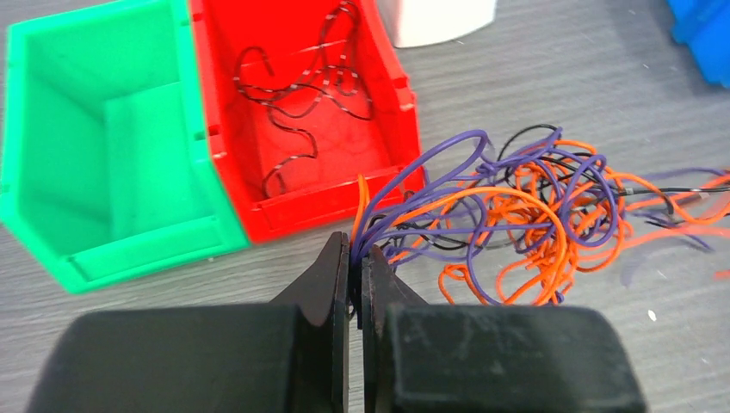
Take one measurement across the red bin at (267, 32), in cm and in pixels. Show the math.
Real span: about 12.2 cm
Edges: (206, 123), (414, 97)
Span in pixels = sqrt((414 - 206)^2 + (123 - 97)^2) = 210 px
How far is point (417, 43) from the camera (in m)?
0.319
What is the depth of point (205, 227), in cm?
22.9
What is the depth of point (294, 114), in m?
0.305
